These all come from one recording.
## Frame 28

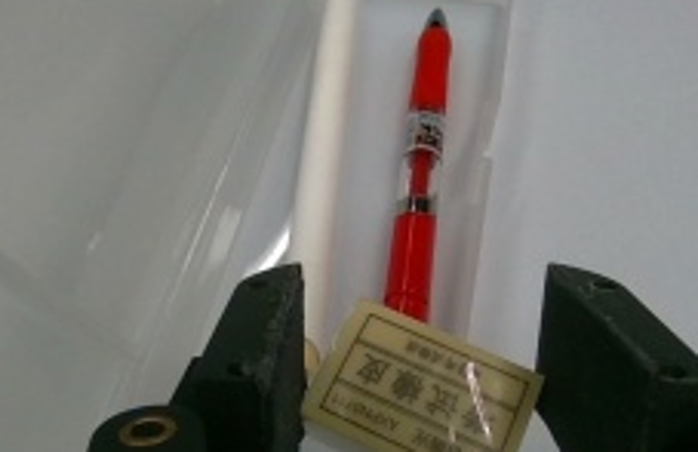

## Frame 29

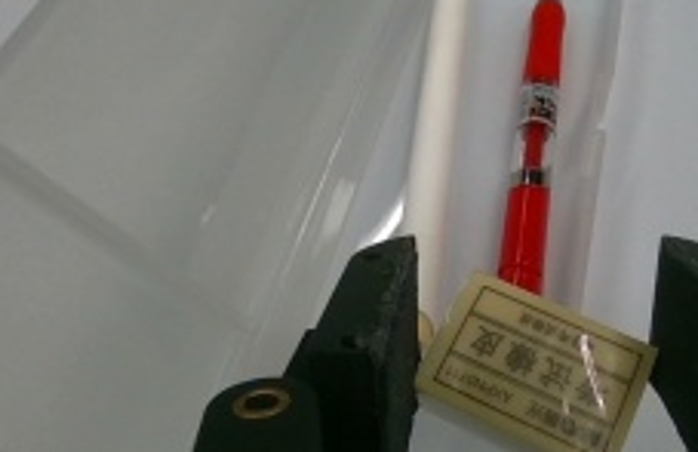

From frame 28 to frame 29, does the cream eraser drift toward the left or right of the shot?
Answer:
right
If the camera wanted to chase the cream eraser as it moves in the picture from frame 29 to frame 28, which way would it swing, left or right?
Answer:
left
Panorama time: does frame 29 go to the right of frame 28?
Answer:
no
